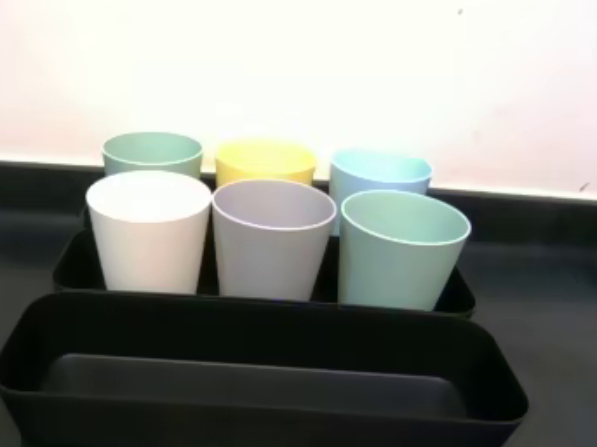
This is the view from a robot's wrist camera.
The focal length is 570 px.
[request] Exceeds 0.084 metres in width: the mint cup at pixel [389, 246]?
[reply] No.
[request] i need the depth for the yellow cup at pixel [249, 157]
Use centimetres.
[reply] The yellow cup at pixel [249, 157] sits about 42.4 centimetres away.
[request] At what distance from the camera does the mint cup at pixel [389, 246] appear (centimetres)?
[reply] The mint cup at pixel [389, 246] sits about 31.1 centimetres away.
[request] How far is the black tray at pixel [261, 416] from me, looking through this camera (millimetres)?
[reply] Roughly 265 millimetres.
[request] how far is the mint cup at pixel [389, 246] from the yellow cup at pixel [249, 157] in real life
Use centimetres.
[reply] It's about 15.6 centimetres.
